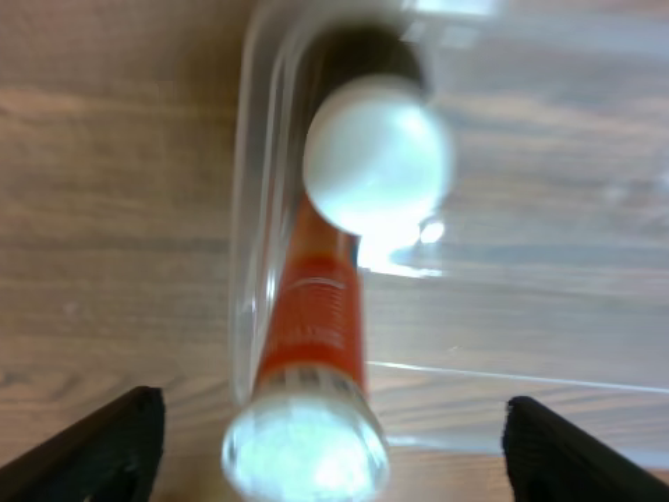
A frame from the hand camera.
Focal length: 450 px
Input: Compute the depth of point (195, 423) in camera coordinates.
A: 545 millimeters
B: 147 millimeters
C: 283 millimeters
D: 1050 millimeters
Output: C
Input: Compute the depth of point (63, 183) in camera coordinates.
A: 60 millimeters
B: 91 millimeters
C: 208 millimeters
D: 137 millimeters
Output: C
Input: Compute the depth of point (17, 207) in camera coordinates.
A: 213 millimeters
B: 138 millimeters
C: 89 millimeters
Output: A
